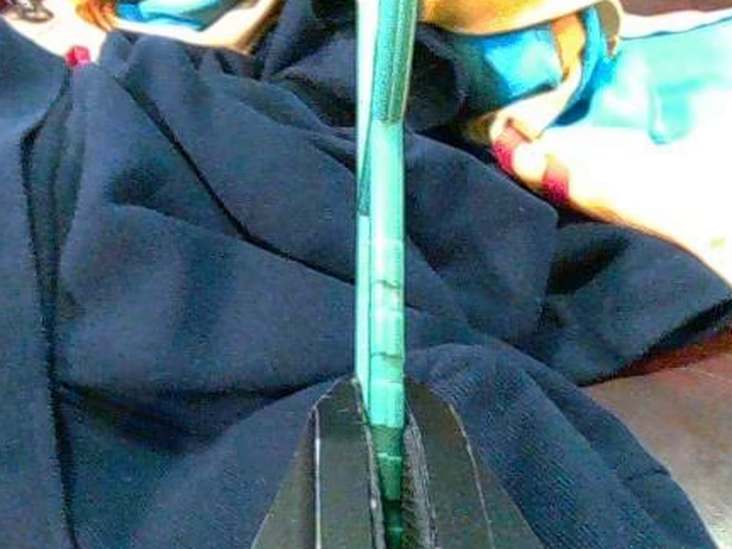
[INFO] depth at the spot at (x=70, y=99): 238 millimeters
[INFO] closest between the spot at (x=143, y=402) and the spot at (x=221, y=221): the spot at (x=143, y=402)
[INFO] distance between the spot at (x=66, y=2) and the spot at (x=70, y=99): 106 millimeters
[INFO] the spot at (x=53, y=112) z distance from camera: 232 millimeters
